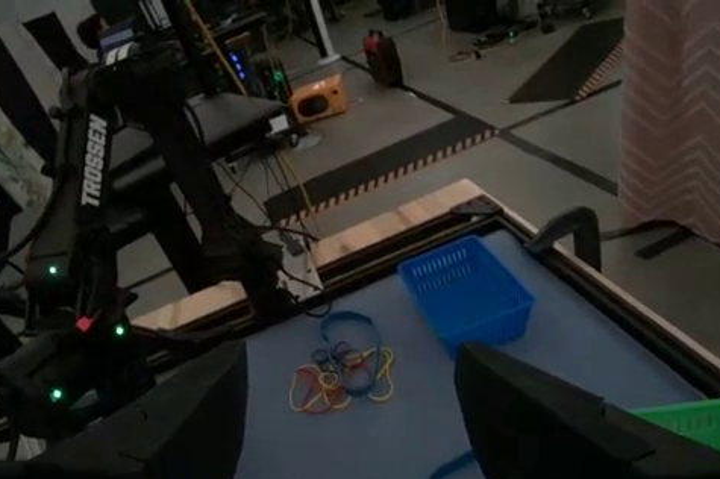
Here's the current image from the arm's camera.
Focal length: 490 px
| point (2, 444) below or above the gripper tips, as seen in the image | below |
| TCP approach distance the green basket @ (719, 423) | 22.0 cm |
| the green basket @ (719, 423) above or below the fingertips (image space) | below |
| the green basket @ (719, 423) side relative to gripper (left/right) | right |
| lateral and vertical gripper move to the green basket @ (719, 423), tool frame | 30.7 cm right / 18.6 cm down |
